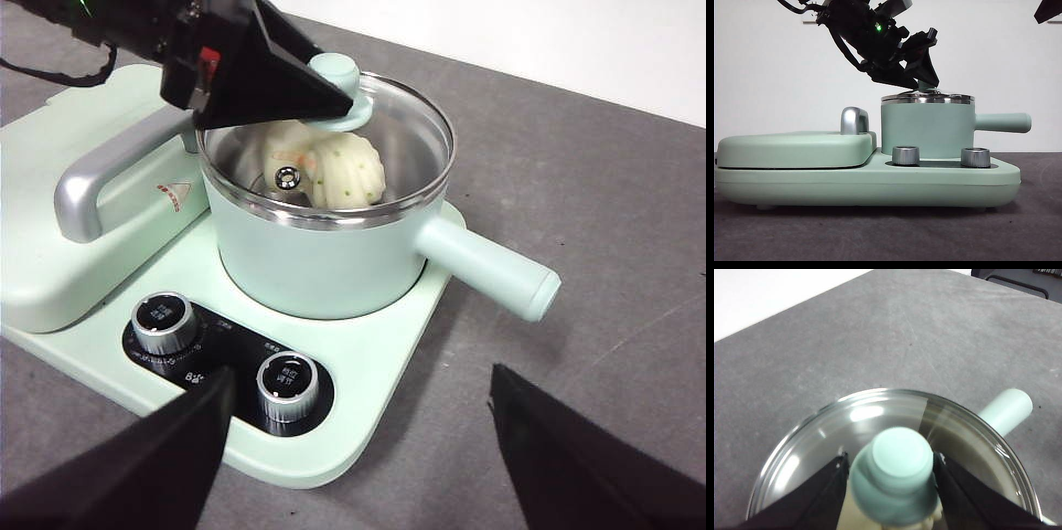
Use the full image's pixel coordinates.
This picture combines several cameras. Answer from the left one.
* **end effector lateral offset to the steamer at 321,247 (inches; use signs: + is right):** -0.9
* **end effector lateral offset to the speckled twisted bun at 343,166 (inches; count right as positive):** -0.5
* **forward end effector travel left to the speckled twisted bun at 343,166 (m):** 0.206
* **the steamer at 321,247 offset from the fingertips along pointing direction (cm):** 15.3
